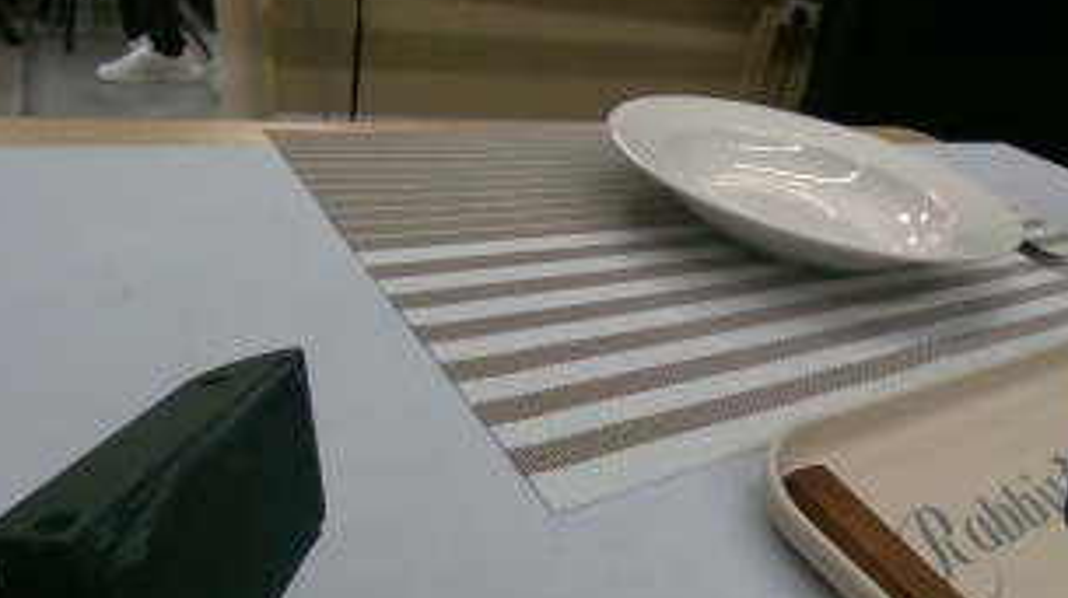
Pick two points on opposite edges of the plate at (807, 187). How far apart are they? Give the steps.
Actual size ≈ 19.1 cm
Edges: (612, 136), (1010, 249)
Apparent size = √((1010 − 612)² + (249 − 136)²) = 414 px
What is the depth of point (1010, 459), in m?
0.254
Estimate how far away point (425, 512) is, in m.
0.190
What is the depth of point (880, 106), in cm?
158.6
